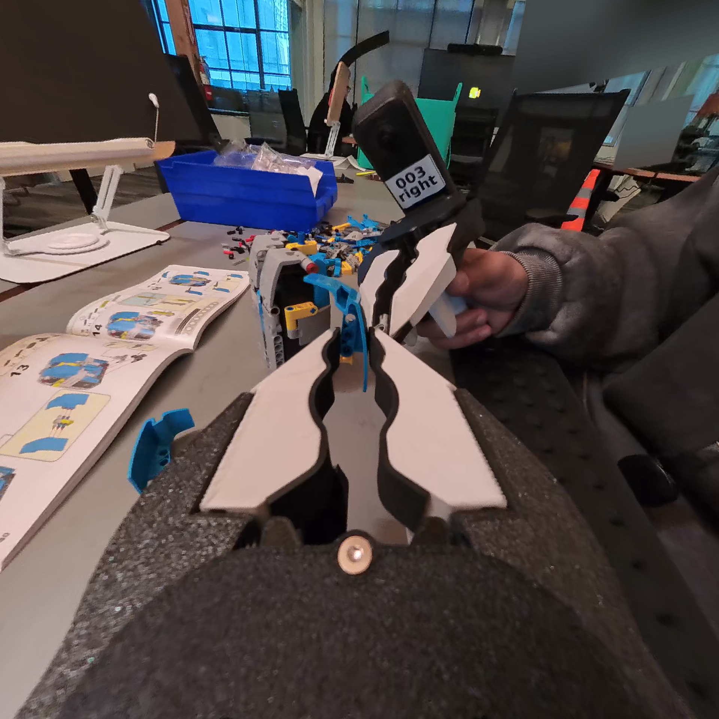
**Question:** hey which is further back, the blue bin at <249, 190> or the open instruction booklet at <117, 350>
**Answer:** The blue bin.

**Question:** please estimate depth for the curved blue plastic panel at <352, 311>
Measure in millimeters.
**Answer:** 131 mm.

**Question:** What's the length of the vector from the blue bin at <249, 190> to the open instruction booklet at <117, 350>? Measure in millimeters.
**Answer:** 415 mm.

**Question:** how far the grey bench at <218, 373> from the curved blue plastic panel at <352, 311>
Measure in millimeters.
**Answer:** 192 mm.

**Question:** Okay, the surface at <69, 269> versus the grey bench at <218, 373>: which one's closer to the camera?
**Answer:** The grey bench at <218, 373>.

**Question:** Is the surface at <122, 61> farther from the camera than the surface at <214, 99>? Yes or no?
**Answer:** No.

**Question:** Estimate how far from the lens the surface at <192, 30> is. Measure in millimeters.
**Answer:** 3343 mm.

